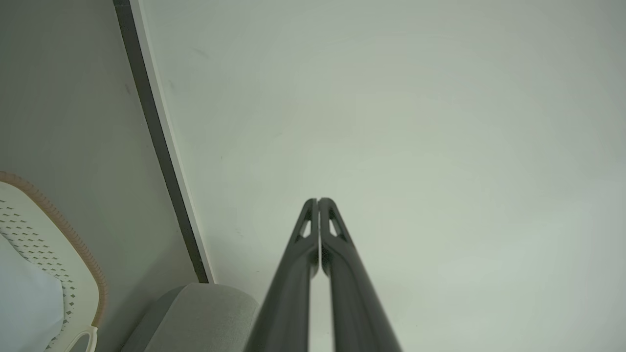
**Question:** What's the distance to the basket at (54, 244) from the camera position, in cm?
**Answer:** It's about 32.0 centimeters away.

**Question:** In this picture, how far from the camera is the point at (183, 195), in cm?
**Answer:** Somewhere near 75.9 centimeters.

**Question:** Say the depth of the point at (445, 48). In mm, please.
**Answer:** I'd say 550 millimeters.

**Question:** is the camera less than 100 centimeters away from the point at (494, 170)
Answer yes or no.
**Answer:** yes

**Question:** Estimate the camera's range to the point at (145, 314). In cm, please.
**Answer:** Maybe 65.1 centimeters.

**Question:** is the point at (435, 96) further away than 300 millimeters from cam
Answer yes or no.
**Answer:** yes

